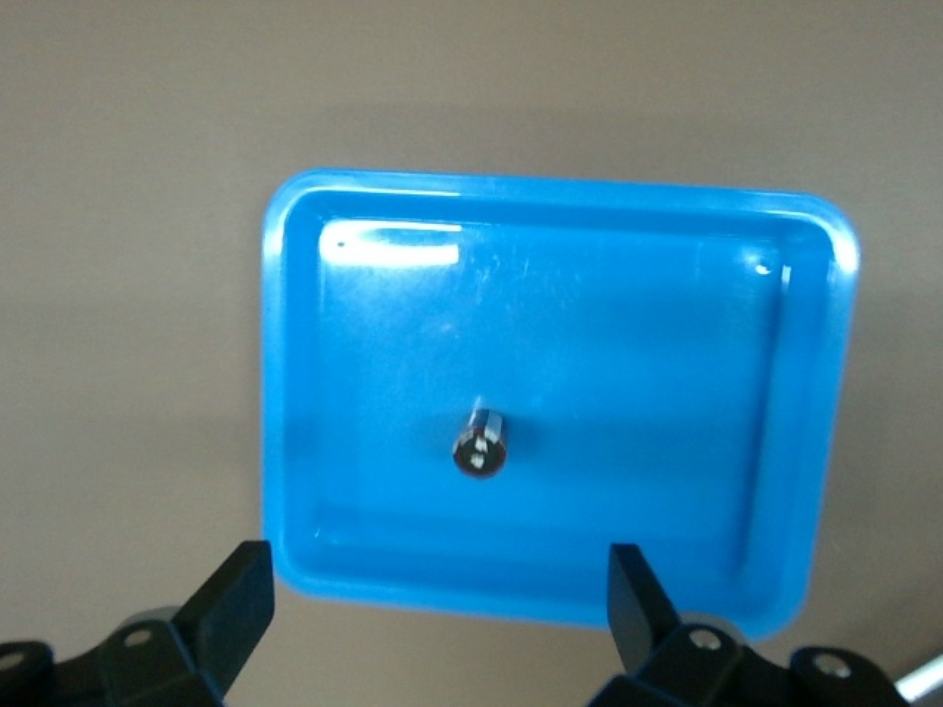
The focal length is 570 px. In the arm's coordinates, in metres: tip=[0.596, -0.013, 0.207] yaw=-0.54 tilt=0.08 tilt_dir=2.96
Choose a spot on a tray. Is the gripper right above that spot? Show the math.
Tray: at (296, 370)
Where the gripper would land: (478, 438)
Error right in the picture ~ -0.114 m
Error up in the picture ~ 0.035 m
Picture right, in the arm's axes = (cos(yaw), sin(yaw)) = (cos(-0.54), sin(-0.54)) = (0.858, -0.514)
Picture up, in the arm's axes = (-sin(yaw), cos(yaw)) = (0.514, 0.858)
Move = error right * picture right + error up * picture up = -0.114 * (0.858, -0.514) + 0.035 * (0.514, 0.858) = (-0.080, 0.089) m
Target = tip + move = (0.596, -0.013) + (-0.080, 0.089) = (0.516, 0.076) m
Length of the move = sqrt((-0.080)**2 + 0.089**2) = 0.120 m
Lined up (within 0.02 m)? 0.120 >= 0.02, so no
